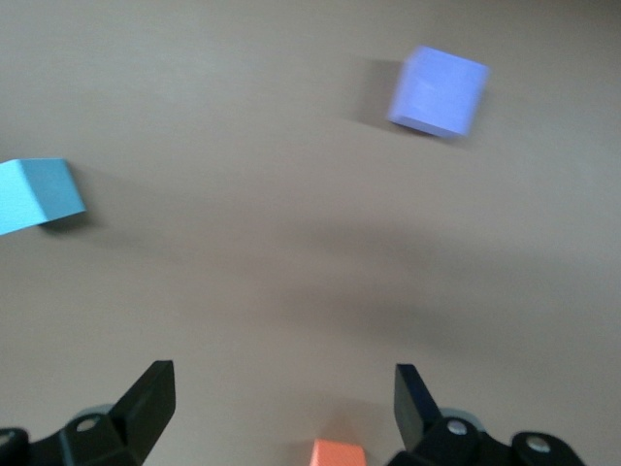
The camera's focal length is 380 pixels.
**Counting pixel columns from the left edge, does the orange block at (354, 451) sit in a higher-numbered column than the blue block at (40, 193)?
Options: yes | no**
yes

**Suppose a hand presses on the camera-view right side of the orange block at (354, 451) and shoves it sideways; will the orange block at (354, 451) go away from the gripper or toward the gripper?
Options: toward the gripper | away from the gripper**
toward the gripper

